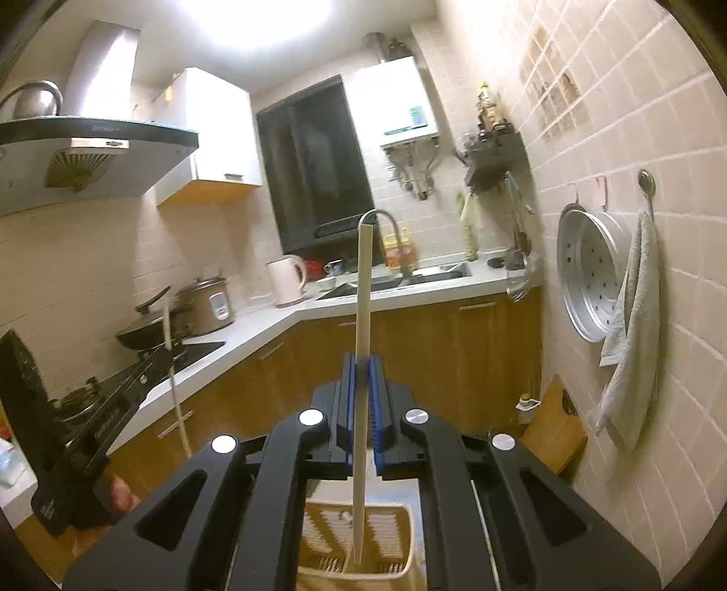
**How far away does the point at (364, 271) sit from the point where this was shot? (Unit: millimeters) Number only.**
133

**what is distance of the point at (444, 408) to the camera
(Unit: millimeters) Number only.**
1172

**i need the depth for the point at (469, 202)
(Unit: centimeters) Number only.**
102.8

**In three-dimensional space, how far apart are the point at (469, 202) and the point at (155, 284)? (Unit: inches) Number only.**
58.2

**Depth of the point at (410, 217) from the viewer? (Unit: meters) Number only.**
1.566

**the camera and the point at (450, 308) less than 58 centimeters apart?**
No.

